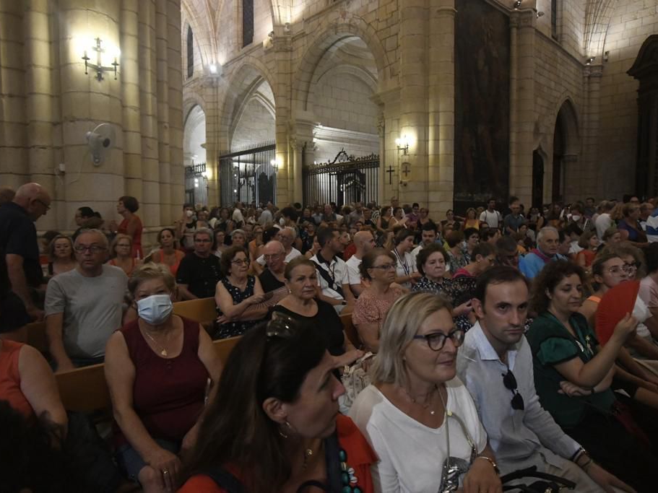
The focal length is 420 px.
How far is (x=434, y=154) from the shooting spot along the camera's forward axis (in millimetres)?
11977

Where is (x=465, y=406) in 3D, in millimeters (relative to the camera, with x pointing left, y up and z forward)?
(-613, -719, 1884)

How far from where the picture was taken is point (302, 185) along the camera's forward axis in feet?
54.3

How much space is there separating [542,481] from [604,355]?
712 mm

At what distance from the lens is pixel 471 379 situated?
2.13 metres

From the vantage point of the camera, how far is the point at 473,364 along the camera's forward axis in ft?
7.02

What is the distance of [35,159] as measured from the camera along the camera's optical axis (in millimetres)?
6150

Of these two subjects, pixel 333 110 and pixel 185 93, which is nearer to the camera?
pixel 333 110

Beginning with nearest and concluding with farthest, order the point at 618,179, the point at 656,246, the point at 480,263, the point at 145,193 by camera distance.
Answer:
the point at 656,246
the point at 480,263
the point at 145,193
the point at 618,179

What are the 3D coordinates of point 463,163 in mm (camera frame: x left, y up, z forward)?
(-4038, 2492, 12607)

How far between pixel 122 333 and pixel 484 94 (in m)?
13.4

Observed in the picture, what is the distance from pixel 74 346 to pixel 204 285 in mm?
1755

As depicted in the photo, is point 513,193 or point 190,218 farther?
point 513,193

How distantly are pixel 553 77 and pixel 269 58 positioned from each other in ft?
36.2

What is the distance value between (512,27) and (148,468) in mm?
16160

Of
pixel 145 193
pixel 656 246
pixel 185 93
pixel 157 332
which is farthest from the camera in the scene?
pixel 185 93

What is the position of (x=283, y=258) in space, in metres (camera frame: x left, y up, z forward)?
(0.46, -0.12, 4.30)

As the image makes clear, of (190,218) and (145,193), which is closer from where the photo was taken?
(145,193)

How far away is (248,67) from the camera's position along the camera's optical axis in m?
18.2

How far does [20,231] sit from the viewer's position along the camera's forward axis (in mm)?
3588

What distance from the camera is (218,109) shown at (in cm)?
2046

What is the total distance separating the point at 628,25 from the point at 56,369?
2216 cm

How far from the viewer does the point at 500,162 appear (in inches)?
551
